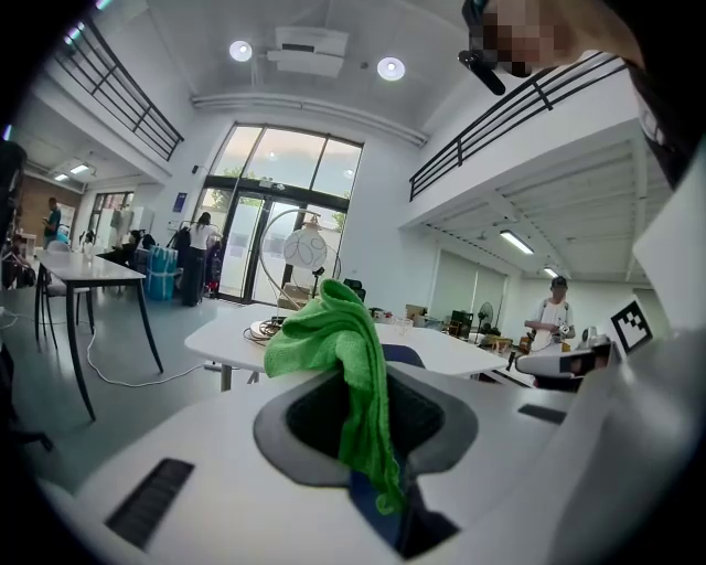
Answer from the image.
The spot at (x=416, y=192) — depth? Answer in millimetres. ~3330 mm.
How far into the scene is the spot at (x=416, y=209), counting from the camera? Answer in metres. ~2.921 m.
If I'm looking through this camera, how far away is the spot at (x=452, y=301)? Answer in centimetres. ~403.7 cm.
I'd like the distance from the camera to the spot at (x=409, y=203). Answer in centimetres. ~324.1 cm.
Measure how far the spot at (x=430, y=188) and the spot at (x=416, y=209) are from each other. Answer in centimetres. ~47.5 cm.
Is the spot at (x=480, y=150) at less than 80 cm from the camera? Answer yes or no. No.
